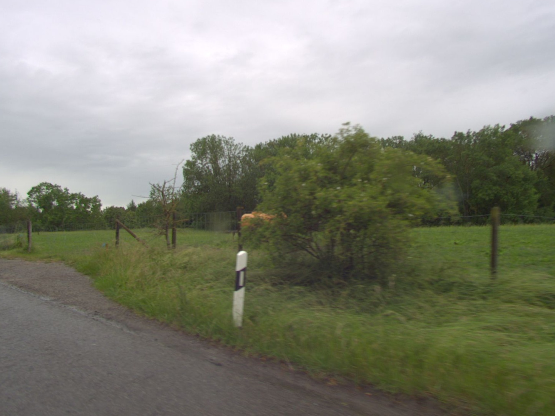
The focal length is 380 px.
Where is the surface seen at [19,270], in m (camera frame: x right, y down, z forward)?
(-7.21, 1.71, 10.41)

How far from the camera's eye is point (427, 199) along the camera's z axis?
4.77 m

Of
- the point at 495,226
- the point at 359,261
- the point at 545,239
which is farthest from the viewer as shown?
the point at 545,239

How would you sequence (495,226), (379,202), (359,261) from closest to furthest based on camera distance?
(379,202) < (495,226) < (359,261)

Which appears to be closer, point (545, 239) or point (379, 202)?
point (379, 202)

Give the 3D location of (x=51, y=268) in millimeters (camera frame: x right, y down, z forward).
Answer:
(-6452, 1689, 10673)

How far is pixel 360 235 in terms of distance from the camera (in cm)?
583

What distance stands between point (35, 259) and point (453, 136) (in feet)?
212

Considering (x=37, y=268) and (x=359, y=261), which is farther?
(x=37, y=268)

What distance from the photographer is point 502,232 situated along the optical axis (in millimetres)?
4972

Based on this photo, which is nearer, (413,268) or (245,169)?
(413,268)

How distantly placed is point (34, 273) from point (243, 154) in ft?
228

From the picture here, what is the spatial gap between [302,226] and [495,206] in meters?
2.51

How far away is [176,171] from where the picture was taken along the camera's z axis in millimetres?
9188

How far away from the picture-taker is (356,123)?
5965 millimetres

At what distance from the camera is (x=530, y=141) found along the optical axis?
71.9m

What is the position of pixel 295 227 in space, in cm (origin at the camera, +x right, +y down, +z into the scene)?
(27, 28, 572)

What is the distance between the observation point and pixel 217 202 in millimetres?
69131

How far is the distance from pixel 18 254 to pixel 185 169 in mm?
64008

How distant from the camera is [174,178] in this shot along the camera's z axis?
8968 millimetres

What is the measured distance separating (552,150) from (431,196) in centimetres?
7894

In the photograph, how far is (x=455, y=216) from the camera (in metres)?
5.49

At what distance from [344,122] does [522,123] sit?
304 ft
